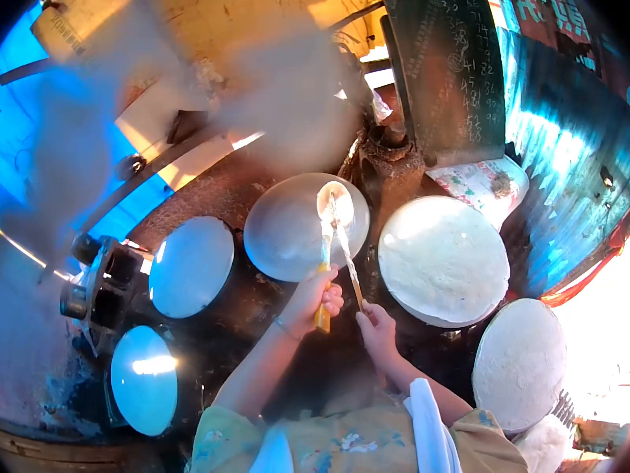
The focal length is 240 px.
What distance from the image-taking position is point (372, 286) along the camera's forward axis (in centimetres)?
103.1

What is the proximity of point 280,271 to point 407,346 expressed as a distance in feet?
2.20

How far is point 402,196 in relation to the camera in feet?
2.91

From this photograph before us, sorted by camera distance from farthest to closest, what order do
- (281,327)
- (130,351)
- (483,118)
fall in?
(483,118) → (130,351) → (281,327)

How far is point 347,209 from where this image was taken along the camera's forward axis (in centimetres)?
54.0

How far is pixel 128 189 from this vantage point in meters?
0.67

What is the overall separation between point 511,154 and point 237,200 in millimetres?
1300

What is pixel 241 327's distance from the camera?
79.5 centimetres

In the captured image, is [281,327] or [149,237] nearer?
[281,327]

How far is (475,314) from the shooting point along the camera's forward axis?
459 mm

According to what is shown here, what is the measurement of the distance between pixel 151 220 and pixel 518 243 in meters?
1.80

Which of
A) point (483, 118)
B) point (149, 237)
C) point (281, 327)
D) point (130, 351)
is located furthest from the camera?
point (149, 237)

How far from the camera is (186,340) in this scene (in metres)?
0.69

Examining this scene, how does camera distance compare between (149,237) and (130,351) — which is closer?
(130,351)

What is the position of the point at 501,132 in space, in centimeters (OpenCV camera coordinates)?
(81.4, -46.8, 75.4)

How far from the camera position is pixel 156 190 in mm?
815

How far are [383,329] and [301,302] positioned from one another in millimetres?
166

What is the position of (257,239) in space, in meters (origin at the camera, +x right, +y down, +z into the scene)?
(-0.170, 0.009, 0.699)

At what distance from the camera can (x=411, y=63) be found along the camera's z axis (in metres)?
0.62

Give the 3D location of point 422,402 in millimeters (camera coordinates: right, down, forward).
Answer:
(152, 225, 252)

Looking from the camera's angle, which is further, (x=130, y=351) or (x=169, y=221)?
(x=169, y=221)

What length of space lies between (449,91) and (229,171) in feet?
2.97

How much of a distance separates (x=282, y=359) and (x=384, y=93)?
100.3 cm
